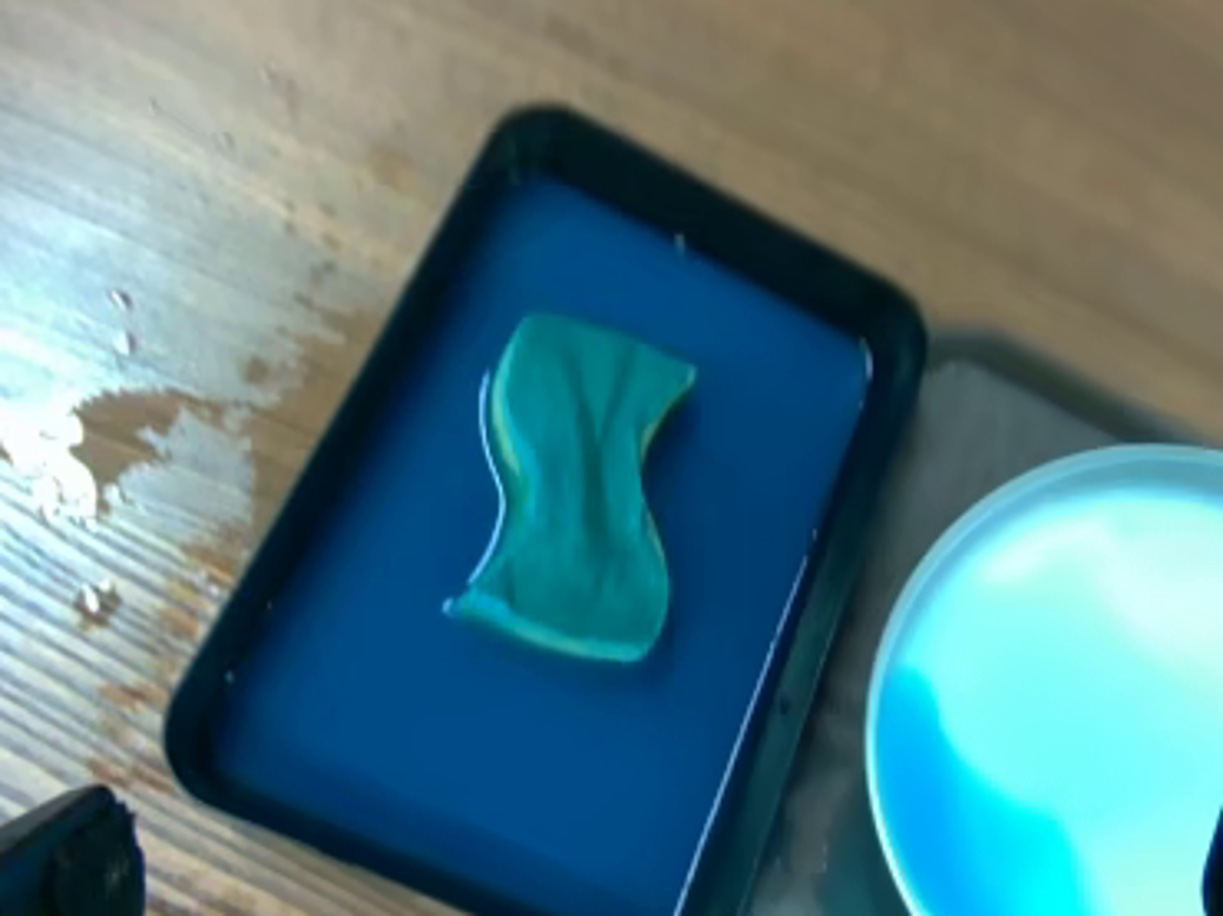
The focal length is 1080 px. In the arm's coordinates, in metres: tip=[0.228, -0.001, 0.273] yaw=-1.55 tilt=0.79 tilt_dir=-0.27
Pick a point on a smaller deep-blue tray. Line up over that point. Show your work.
Smaller deep-blue tray: pixel (537, 782)
Spot straight below the gripper: (432, 804)
Error right in the image: about 0.034 m
Error up in the image: about 0.007 m
Image right, in the arm's axes = (cos(yaw), sin(yaw)) = (cos(-1.55), sin(-1.55)) = (0.021, -1.000)
Image up, in the arm's axes = (-sin(yaw), cos(yaw)) = (1.000, 0.021)
Move = error right * image right + error up * image up = 0.034 * (0.021, -1.000) + 0.007 * (1.000, 0.021) = (0.008, -0.034) m
Target = tip + move = (0.228, -0.001) + (0.008, -0.034) = (0.236, -0.035) m
Length of the move = sqrt(0.008^2 + (-0.034)^2) = 0.035 m
Lined up before moving (within 0.02 m)? 0.035 >= 0.02, so no
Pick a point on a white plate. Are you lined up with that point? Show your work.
White plate: pixel (1171, 633)
Spot straight below the gripper: (432, 804)
Error right in the image: about 0.208 m
Error up in the image: about 0.052 m
Image right, in the arm's axes = (cos(yaw), sin(yaw)) = (cos(-1.55), sin(-1.55)) = (0.021, -1.000)
Image up, in the arm's axes = (-sin(yaw), cos(yaw)) = (1.000, 0.021)
Move = error right * image right + error up * image up = 0.208 * (0.021, -1.000) + 0.052 * (1.000, 0.021) = (0.056, -0.207) m
Target = tip + move = (0.228, -0.001) + (0.056, -0.207) = (0.284, -0.208) m
Length of the move = sqrt(0.056^2 + (-0.207)^2) = 0.214 m
Lined up (within 0.02 m)? 0.214 >= 0.02, so no
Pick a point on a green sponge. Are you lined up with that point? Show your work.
Green sponge: pixel (583, 391)
Spot straight below the gripper: (432, 804)
Error right in the image: about 0.040 m
Error up in the image: about 0.140 m
Image right, in the arm's axes = (cos(yaw), sin(yaw)) = (cos(-1.55), sin(-1.55)) = (0.021, -1.000)
Image up, in the arm's axes = (-sin(yaw), cos(yaw)) = (1.000, 0.021)
Move = error right * image right + error up * image up = 0.040 * (0.021, -1.000) + 0.140 * (1.000, 0.021) = (0.141, -0.037) m
Target = tip + move = (0.228, -0.001) + (0.141, -0.037) = (0.369, -0.038) m
Length of the move = sqrt(0.141^2 + (-0.037)^2) = 0.146 m
Lined up (within 0.02 m)? 0.146 >= 0.02, so no
